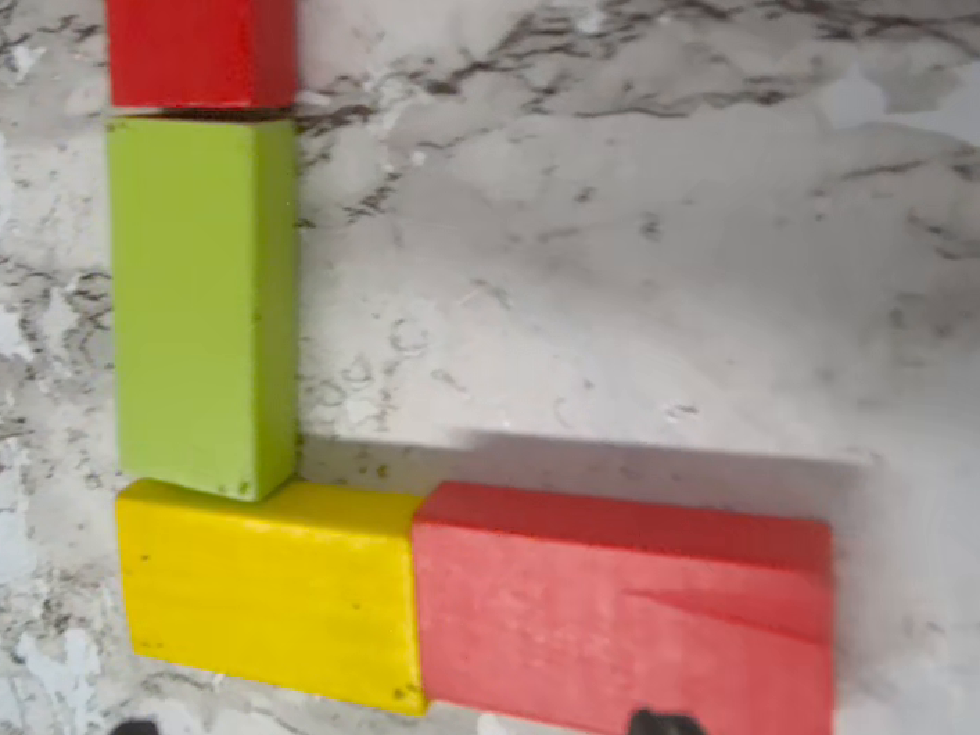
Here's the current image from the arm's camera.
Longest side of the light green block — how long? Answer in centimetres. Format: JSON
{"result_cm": 6.0}

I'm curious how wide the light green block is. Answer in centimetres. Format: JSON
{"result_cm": 3.3}

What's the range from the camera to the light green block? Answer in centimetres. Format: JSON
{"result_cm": 15.7}

